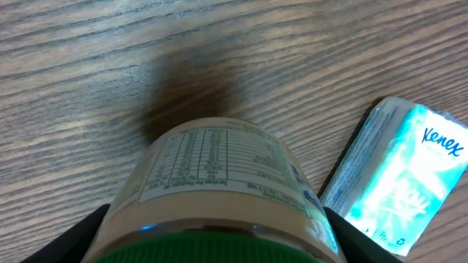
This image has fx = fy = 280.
Operator: For a student exercise: find the displacement, in the gripper frame, from the fingertips to the green packet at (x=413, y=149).
Robot: 95 mm right, 5 mm up and 40 mm forward
